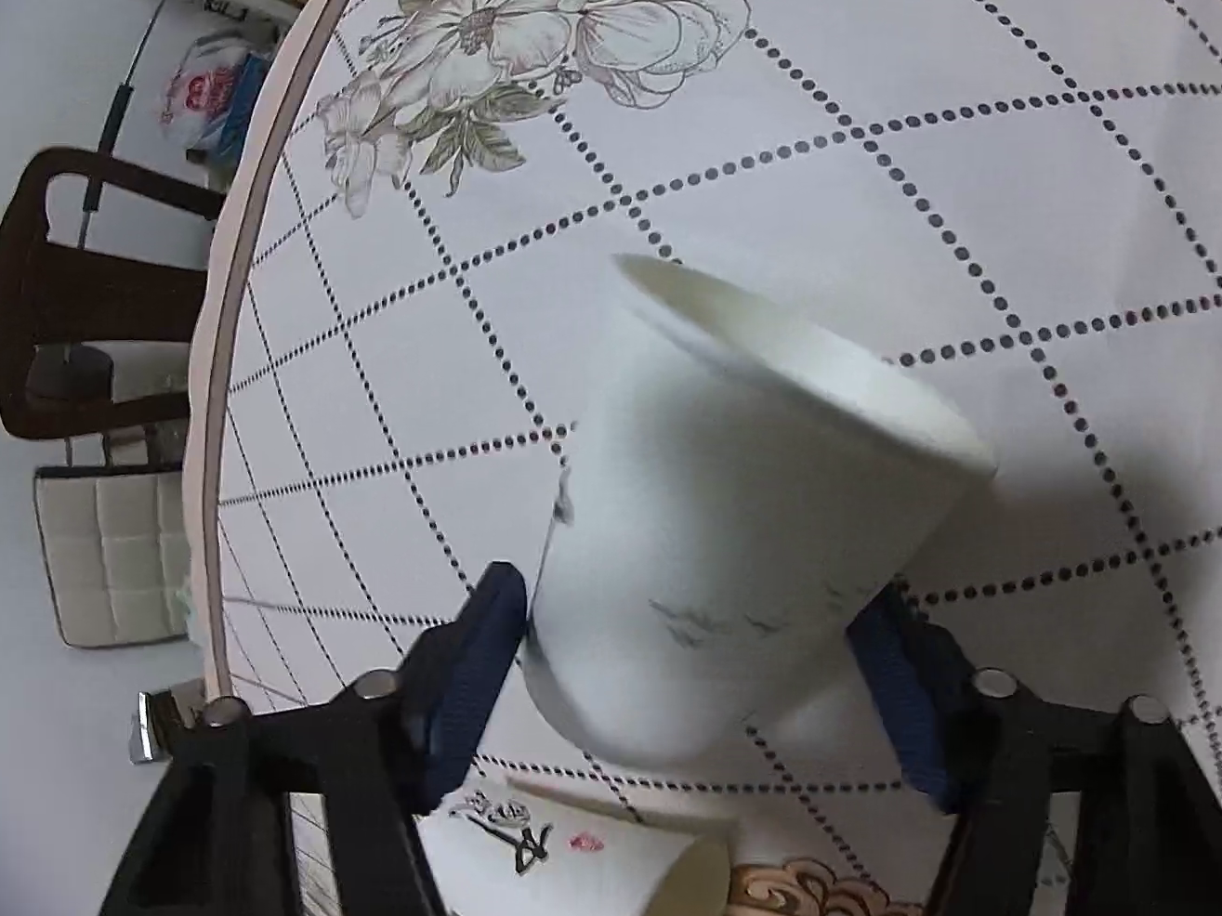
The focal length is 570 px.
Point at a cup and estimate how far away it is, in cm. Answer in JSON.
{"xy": [753, 474], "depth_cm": 7.5}
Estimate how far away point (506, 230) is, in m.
0.167
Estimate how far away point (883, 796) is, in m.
0.133
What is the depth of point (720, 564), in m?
0.081
